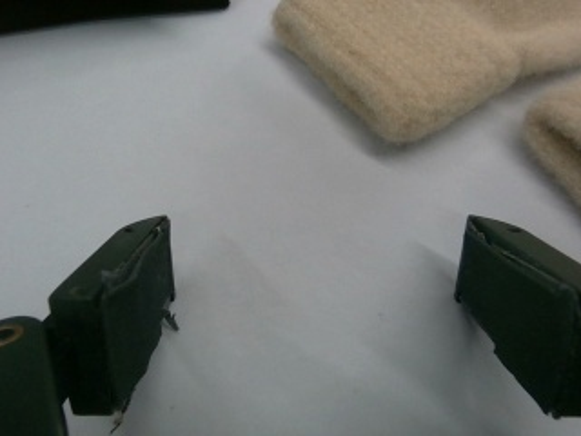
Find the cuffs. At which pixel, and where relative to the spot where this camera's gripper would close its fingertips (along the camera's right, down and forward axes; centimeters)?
[405,62], offset (2.9, -5.4, 1.0)

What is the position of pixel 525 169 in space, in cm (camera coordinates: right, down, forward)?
(7.5, -1.5, 12.7)

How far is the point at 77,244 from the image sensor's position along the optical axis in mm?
111

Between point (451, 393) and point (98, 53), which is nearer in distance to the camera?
point (451, 393)

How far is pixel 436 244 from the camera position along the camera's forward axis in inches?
4.46

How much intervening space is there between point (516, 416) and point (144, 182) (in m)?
0.117

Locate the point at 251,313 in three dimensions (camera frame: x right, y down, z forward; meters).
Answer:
(-0.010, 0.025, 0.103)

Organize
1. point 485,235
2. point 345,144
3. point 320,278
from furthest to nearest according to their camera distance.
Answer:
1. point 345,144
2. point 320,278
3. point 485,235

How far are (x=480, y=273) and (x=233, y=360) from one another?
0.060 m

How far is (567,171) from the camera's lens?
4.69 inches

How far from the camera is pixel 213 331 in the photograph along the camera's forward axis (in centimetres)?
10.0

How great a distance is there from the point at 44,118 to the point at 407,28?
126 millimetres

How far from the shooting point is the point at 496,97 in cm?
14.2

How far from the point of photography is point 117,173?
0.123 meters

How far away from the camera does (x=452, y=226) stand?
4.58 inches

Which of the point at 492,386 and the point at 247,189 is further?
the point at 247,189

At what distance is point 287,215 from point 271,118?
38mm

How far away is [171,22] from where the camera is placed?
0.159 meters
